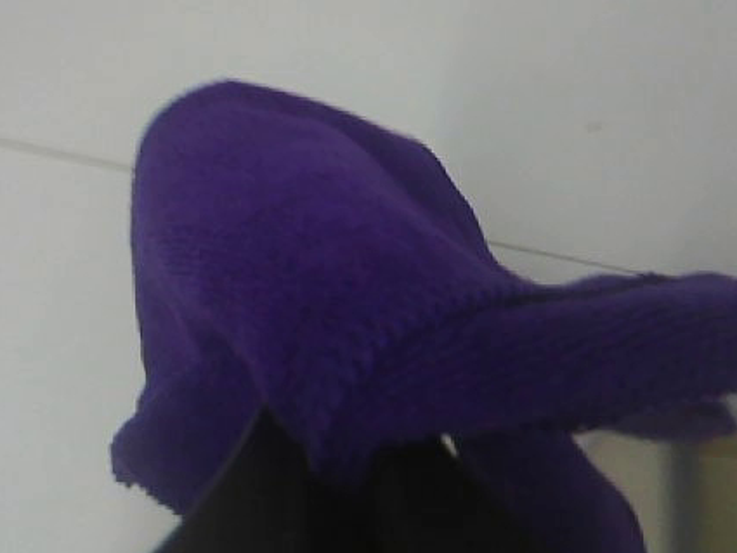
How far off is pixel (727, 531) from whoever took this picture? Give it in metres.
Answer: 0.482
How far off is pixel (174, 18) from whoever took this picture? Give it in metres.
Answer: 0.582
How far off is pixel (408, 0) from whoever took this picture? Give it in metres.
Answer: 0.601
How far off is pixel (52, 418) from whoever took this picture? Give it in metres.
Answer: 0.496
